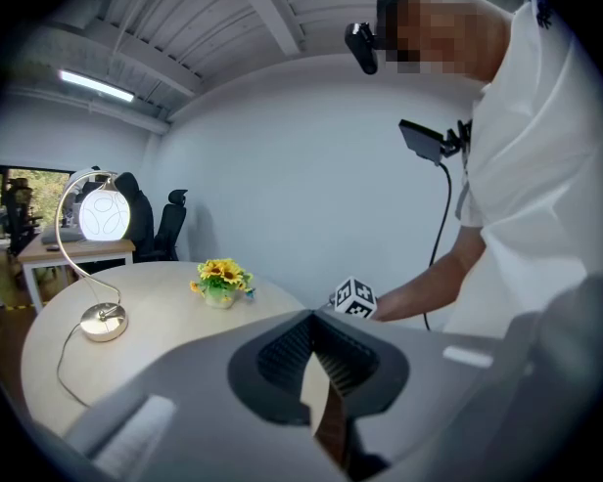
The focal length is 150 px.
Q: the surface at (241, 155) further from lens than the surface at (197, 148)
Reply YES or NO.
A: NO
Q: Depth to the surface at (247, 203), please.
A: The surface at (247, 203) sits about 1.22 m away.
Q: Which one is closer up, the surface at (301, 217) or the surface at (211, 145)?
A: The surface at (301, 217).
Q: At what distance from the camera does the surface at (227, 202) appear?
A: Maybe 1.30 m.
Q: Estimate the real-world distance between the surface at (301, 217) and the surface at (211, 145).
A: Just about 1.44 m.
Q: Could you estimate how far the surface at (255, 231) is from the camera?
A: The surface at (255, 231) sits about 1.20 m away.
